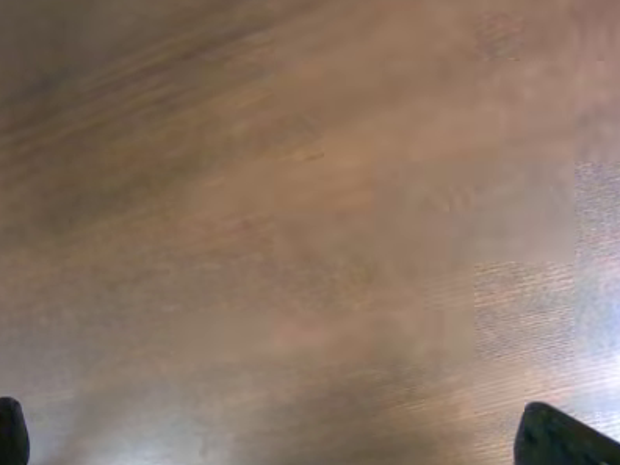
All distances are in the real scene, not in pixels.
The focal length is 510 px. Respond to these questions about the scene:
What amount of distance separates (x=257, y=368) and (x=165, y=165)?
0.477 ft

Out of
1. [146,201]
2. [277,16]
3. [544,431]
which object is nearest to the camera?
[544,431]

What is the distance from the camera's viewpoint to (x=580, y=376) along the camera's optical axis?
28.3cm

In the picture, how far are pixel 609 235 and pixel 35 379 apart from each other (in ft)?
1.266

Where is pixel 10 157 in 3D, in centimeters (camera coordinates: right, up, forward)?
(-22.0, 5.5, 35.6)

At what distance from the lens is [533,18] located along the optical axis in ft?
0.913

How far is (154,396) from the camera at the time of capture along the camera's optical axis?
0.340m

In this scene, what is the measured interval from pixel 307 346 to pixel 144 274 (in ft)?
0.393

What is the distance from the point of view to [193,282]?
1.078 ft

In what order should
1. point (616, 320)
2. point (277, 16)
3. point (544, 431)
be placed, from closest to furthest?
point (544, 431) → point (616, 320) → point (277, 16)

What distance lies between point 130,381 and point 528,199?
0.277 m

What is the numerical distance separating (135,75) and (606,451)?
1.080ft

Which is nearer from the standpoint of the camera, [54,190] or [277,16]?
[277,16]

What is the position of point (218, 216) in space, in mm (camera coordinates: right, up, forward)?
(-59, 10, 322)

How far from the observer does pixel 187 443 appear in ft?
1.105

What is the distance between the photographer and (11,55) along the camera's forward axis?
35.1 cm

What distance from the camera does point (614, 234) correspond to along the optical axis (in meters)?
0.275

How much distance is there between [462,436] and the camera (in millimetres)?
298

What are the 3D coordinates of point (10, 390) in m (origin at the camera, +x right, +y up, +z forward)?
(-0.229, -0.121, 0.366)

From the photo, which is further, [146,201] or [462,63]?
[146,201]

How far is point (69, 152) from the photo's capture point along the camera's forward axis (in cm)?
34.4

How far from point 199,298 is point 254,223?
0.205 ft

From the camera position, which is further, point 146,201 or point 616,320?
point 146,201
